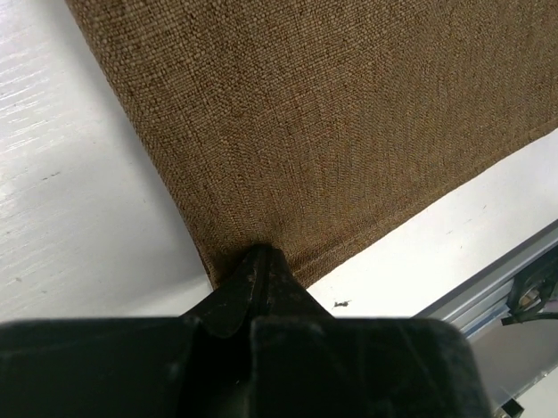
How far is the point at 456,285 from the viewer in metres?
0.270

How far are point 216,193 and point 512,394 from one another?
2.721 feet

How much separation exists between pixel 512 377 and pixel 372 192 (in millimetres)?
626

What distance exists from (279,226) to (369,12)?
8.2cm

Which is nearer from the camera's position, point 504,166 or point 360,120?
point 360,120

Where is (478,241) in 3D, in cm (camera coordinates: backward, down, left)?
(-24.6, 2.4, -14.2)

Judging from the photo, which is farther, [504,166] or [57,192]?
[504,166]

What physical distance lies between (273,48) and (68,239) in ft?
0.286

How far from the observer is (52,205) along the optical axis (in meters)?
0.102

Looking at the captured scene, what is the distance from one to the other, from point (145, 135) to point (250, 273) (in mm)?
52

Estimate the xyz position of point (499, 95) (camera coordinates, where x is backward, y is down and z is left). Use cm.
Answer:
(-16.5, -5.4, -10.5)

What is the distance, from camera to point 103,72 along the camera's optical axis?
0.091m

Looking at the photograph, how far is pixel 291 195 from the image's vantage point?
0.449 ft

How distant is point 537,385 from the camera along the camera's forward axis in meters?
0.736

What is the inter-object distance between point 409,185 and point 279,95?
88 mm

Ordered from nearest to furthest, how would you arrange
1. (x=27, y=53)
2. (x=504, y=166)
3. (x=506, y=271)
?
(x=27, y=53) → (x=504, y=166) → (x=506, y=271)

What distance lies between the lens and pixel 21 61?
0.271 ft

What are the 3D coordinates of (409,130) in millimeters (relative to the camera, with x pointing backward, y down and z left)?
(-149, -34, -56)

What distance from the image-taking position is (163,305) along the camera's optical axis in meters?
0.142

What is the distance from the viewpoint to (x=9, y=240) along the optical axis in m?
0.102

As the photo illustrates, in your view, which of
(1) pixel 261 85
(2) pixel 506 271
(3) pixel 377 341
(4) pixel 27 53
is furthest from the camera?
(2) pixel 506 271

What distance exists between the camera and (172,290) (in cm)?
14.1
